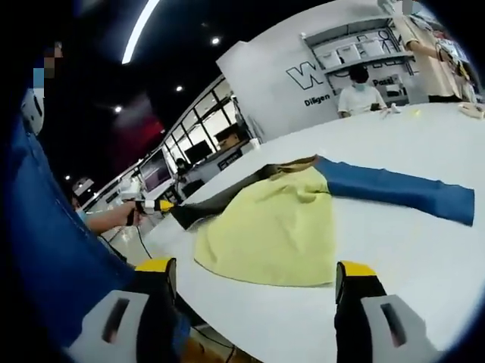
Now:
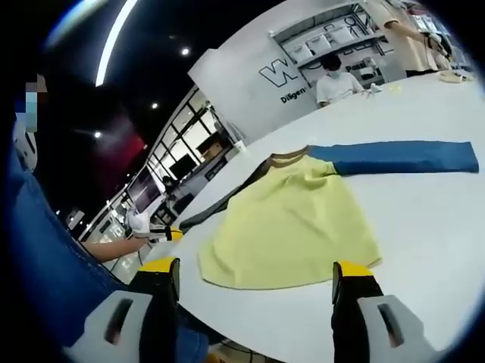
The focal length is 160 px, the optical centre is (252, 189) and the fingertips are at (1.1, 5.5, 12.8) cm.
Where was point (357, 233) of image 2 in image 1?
[321, 253]
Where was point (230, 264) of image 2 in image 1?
[216, 252]
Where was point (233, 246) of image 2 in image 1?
[223, 237]
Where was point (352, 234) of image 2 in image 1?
[317, 253]
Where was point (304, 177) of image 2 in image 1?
[297, 190]
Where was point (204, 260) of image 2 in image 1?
[197, 242]
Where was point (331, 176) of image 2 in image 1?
[322, 194]
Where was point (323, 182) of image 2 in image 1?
[312, 198]
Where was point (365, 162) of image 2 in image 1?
[360, 187]
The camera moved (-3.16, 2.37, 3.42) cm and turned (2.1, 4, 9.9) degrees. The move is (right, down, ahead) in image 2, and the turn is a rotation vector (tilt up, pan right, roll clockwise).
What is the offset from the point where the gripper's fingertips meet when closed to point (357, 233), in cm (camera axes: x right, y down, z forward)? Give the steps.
In image 1: (321, 253)
Lens distortion: too large to triangulate
Estimated depth ≈ 16.6 cm
Right of the camera ≈ 13.4 cm
Down from the camera ≈ 5.6 cm
From the fingertips = (right, down, depth) − fingertips = (13.4, 5.6, 16.6) − (1.1, 5.5, 12.8) = (12.3, 0.1, 3.8) cm
Is that point where the fingertips would close? no
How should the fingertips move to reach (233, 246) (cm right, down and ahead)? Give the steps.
In image 1: (223, 237)
Lens distortion: small
Corrected for the turn = (223, 237) rotated by (-2.1, -4, -9.9) degrees = (220, 250)
Parallax in x = 220 − 233 = -13 px
Pixels from centre = 220 − 252 = -32 px
Depth = (focal length × move right − pixels from centre × move ahead) / parallax = (160 × (-3.16) − (-32) × 3.42) / (-13) = (-505.6 − (-109.44)) / (-13) = -396.16 / (-13) = 30.5 cm
Right of the camera ≈ -3.7 cm
Down from the camera ≈ 11.4 cm
From the fingertips = (right, down, depth) − fingertips = (-3.7, 11.4, 30.5) − (1.1, 5.5, 12.8) = (-4.8, 5.9, 17.7) cm
Is that point where the fingertips would close? no
